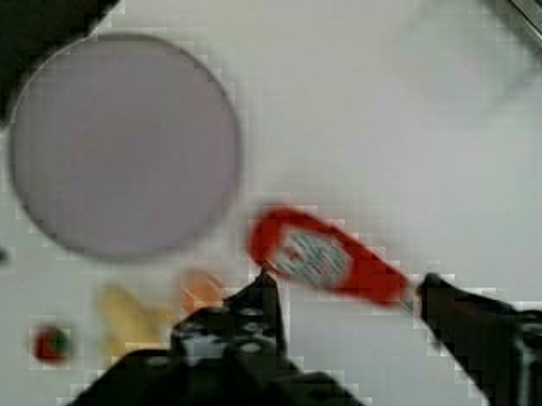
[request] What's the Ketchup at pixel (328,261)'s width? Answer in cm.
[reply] 6
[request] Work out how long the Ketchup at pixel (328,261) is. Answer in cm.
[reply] 18
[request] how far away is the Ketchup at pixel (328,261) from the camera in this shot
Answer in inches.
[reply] 21
